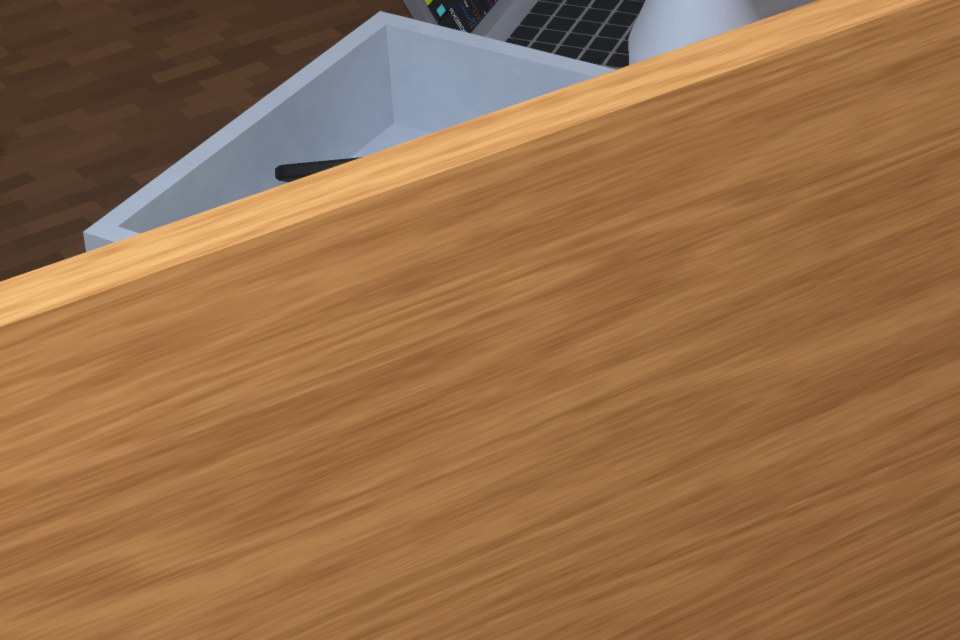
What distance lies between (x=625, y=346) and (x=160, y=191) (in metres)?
0.73

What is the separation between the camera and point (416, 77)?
162.5 centimetres

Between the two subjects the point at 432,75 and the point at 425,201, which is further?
the point at 432,75

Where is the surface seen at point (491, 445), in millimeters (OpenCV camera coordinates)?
(3, 38, 759)

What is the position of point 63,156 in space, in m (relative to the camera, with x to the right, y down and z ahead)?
(-0.271, -0.106, 1.648)

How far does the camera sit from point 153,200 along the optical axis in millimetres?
1452

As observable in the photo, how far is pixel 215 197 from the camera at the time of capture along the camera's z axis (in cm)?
150.4

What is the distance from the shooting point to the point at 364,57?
160.4 cm

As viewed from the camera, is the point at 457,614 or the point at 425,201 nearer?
the point at 425,201

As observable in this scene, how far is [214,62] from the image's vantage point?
5.724 feet

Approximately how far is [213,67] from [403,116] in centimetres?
16.6

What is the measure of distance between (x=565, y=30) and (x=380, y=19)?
163mm

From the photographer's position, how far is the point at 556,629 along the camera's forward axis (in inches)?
32.01

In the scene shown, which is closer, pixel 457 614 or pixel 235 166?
pixel 457 614

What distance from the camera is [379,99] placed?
1.63 m

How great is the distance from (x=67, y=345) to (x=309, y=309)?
2.82 inches

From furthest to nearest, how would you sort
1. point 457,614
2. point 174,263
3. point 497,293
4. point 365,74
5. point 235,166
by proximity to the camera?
point 365,74
point 235,166
point 457,614
point 497,293
point 174,263

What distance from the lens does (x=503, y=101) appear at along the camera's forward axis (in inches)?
62.81

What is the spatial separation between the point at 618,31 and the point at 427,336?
3.363ft

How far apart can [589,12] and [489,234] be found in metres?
1.05

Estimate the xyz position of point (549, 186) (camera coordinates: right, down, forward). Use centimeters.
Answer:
(2.0, -3.8, 72.3)

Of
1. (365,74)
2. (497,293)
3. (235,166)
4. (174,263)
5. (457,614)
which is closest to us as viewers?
(174,263)

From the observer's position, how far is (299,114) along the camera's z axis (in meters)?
1.56
